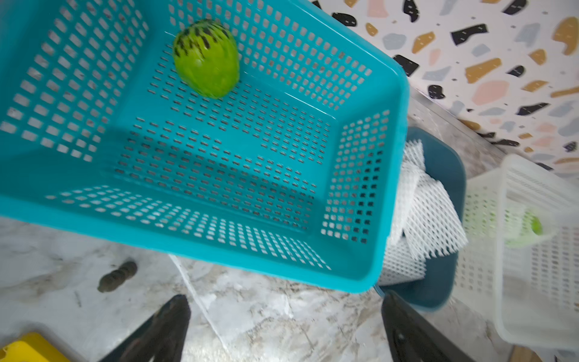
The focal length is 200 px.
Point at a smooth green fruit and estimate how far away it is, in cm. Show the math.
Location: (206, 58)
Edge pixels: (175, 64), (237, 54)
Span in the image = sqrt((237 - 175)**2 + (64 - 54)**2) = 63 px
True span ~ 6.7 cm
Distance from the camera = focal length * true span / span in the image = 200 * 6.7 / 63 = 21.3 cm
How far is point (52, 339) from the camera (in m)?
0.21
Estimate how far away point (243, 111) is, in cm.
28.8
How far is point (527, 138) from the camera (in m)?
0.46
